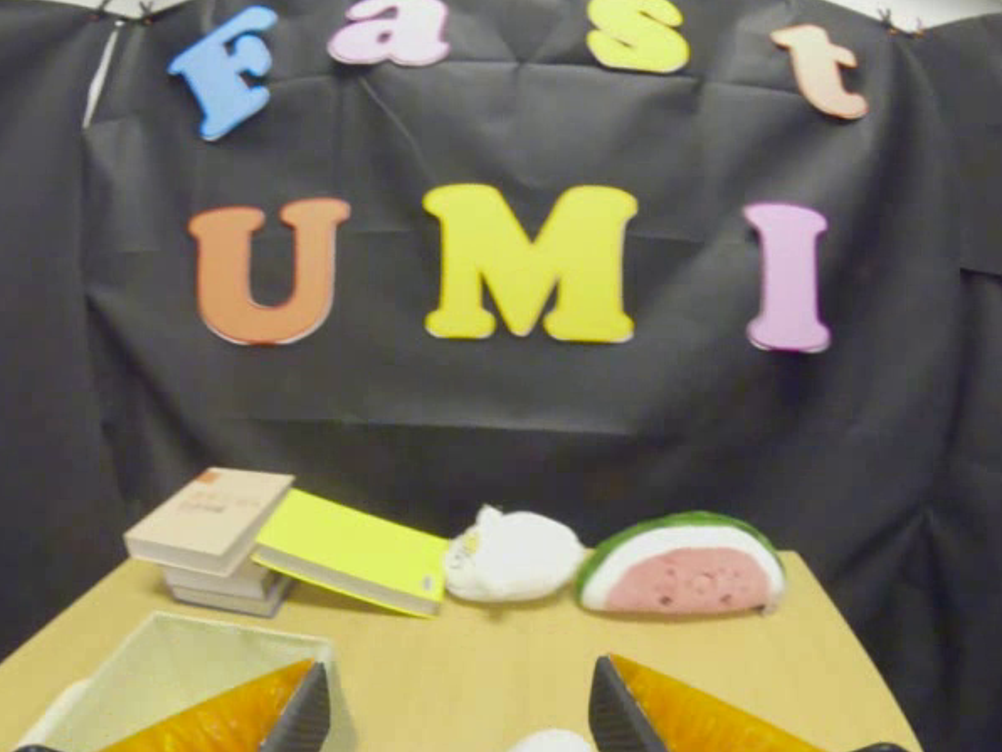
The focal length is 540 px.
How long is the white plush toy, as best you can tell, in mm? No need to be exact.
About 188 millimeters.

Estimate how far the pale fabric storage box seen at 184,656 lies from the yellow-green book seen at 325,544 in the physical scene. Report lengths in mm. No need to be exact.
~283 millimeters

